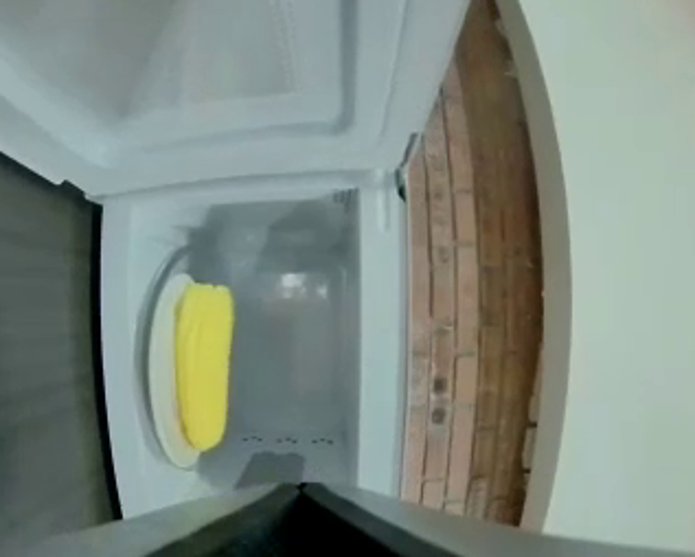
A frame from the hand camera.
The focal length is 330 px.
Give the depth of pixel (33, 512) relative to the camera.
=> I'd say 12.7 cm.
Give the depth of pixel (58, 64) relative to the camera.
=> I'd say 10.6 cm.
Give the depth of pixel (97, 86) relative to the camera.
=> I'd say 12.8 cm.
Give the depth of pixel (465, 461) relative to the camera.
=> I'd say 68.0 cm.
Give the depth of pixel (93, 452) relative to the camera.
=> I'd say 19.9 cm.
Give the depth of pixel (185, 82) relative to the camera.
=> I'd say 14.2 cm.
